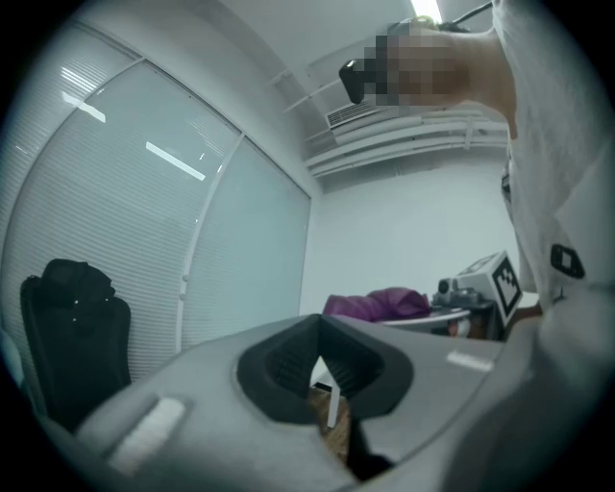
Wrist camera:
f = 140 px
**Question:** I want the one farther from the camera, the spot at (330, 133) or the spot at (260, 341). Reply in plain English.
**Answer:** The spot at (330, 133), by depth.

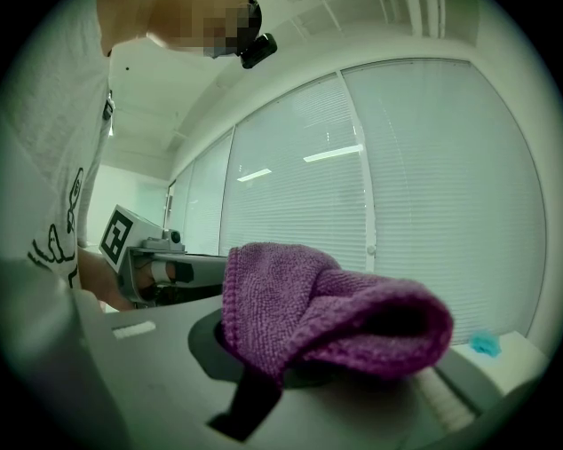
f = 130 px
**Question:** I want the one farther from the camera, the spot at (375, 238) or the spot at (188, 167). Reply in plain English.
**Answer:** The spot at (188, 167), by depth.

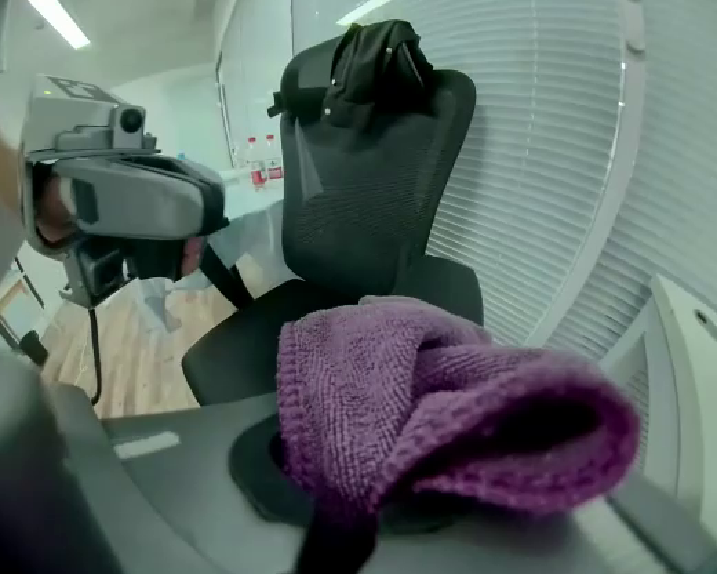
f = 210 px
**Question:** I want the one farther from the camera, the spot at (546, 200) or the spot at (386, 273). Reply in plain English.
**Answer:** The spot at (386, 273), by depth.

